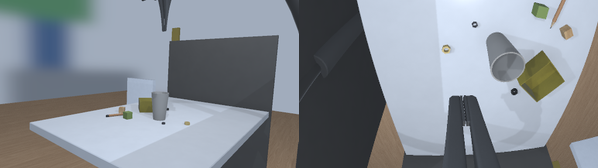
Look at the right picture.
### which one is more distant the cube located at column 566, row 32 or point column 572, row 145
point column 572, row 145

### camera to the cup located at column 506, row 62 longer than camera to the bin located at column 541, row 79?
Nope.

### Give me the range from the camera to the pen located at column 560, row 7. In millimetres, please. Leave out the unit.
388

